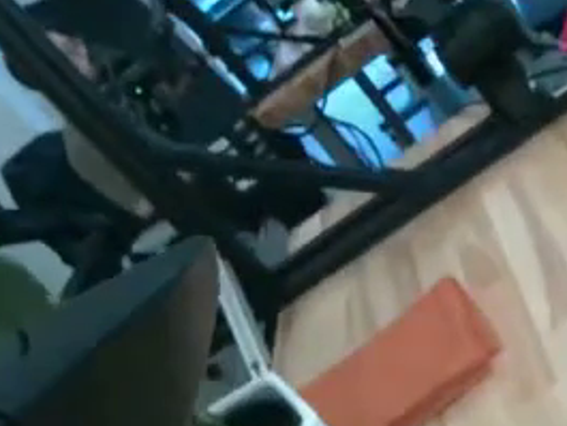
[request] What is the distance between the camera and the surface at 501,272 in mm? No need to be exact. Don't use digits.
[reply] Five hundred eighty-two millimetres.
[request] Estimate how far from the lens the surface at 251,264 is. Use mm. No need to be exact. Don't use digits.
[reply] Eight hundred twenty-four millimetres.
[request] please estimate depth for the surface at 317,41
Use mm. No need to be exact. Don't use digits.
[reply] One thousand eight hundred ninety-nine millimetres.
